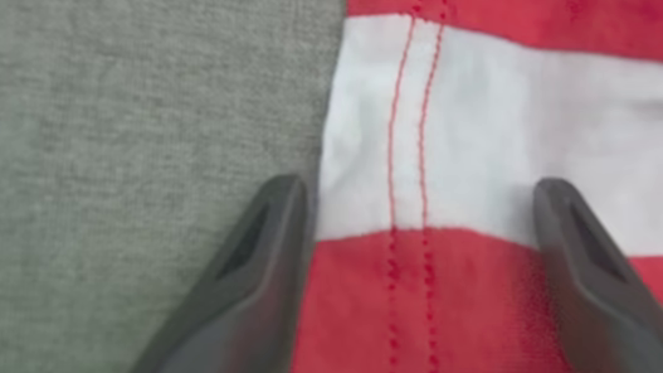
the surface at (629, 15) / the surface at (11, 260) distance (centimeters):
11
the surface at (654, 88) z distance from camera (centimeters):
10
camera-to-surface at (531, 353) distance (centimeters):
10
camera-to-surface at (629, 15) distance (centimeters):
10
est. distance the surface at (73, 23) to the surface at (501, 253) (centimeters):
8
